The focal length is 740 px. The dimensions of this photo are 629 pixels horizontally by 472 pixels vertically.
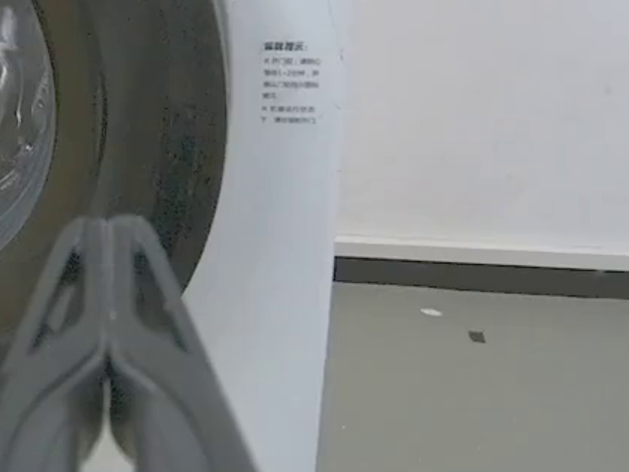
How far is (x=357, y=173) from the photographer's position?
100.2 cm

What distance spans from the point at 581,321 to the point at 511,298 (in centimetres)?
8.5

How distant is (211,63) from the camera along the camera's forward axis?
1.142 feet

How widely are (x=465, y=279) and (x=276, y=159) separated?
71.3 centimetres

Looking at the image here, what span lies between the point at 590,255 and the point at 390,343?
11.38 inches

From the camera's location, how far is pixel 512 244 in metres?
1.07

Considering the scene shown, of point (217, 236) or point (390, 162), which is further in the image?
point (390, 162)

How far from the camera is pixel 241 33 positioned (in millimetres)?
387

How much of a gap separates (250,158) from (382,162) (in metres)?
0.59

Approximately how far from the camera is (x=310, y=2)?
0.38 meters

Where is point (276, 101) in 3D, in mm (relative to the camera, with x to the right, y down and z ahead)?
(-21, -73, 407)

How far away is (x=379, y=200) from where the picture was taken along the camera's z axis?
3.371ft

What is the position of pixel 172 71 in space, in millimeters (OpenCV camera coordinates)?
(-67, -80, 353)

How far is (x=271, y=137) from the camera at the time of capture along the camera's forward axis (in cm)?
41.7

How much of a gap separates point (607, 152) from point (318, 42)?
2.310ft

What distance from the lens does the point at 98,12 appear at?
349 millimetres

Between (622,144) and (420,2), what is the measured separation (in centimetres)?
30.5

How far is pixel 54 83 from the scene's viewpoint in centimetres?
37.6

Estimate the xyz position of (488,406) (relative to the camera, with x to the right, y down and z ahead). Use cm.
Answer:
(18.6, 19.1, 92.4)
